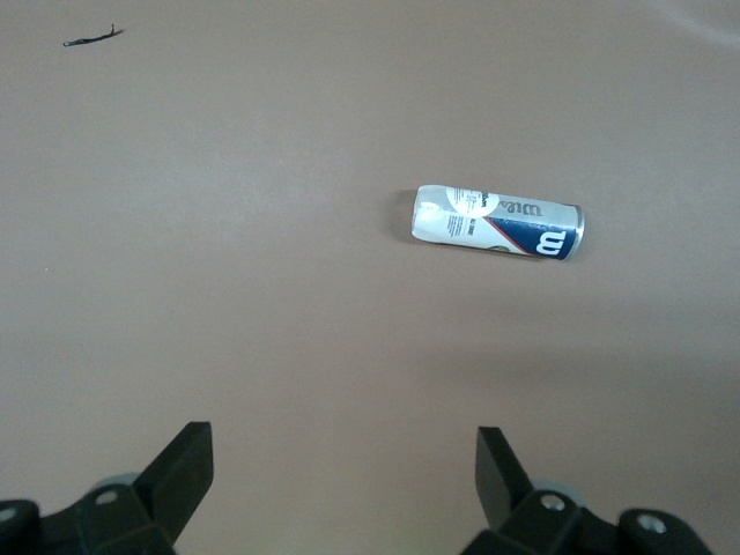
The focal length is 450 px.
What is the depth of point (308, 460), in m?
0.685
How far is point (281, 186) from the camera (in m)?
0.642
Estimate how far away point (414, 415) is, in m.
0.674
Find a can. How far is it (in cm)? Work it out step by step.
Location: (451, 214)
Edge pixels: (415, 210), (582, 234)
Apparent span = √((582 - 415)² + (234 - 210)²) = 169 px
True span ≈ 21.5 cm
Depth = focal length · true span / apparent span = 450 · 21.5 / 169 = 57.2 cm
